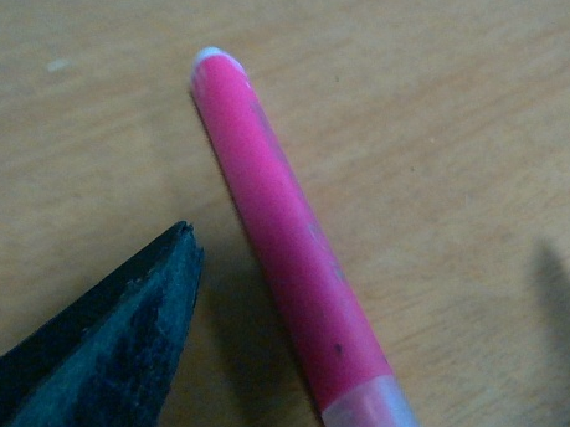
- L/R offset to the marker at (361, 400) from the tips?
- left: 8 millimeters
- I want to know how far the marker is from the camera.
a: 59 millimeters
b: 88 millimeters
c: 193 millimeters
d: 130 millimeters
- b: 88 millimeters
